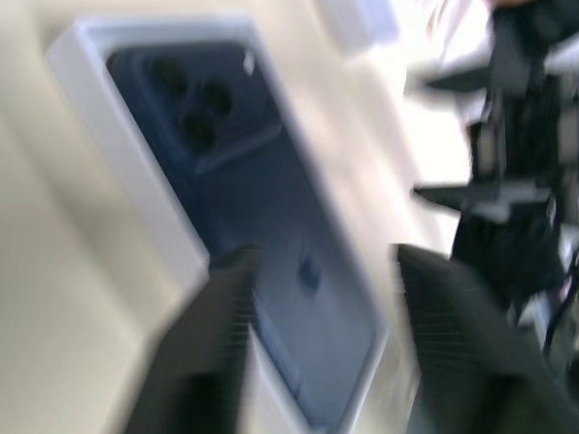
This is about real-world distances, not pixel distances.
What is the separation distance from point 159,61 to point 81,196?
2.12 inches

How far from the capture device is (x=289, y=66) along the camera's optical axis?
229 millimetres

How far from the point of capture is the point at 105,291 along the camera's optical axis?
11.5cm

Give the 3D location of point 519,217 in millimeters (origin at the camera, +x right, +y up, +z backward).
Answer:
(113, 0, -186)

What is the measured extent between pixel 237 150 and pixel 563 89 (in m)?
0.149

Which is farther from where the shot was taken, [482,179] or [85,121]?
[482,179]

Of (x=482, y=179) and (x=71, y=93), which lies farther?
(x=482, y=179)

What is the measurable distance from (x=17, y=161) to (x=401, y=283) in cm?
10.9

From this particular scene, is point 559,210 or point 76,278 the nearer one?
point 76,278

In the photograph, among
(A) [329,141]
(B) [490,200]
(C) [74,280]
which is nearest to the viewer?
(C) [74,280]

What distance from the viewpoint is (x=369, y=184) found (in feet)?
0.943

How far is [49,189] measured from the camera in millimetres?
108

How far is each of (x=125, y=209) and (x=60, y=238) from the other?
0.073ft

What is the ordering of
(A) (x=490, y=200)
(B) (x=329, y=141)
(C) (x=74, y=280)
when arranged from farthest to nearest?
(B) (x=329, y=141) → (A) (x=490, y=200) → (C) (x=74, y=280)

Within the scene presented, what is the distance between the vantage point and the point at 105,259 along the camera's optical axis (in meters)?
0.117

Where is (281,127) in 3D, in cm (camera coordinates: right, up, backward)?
(-0.4, 4.2, -18.1)

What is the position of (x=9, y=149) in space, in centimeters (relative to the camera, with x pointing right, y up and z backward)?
(-7.6, 1.8, -10.3)

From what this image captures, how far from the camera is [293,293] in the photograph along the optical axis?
0.157 m

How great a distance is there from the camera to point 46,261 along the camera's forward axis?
0.342 ft

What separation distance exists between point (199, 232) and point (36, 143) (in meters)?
0.053

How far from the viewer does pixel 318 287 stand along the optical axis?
0.565 feet

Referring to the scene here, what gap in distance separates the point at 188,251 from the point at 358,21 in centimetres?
23.9

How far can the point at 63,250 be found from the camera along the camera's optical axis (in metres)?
0.108
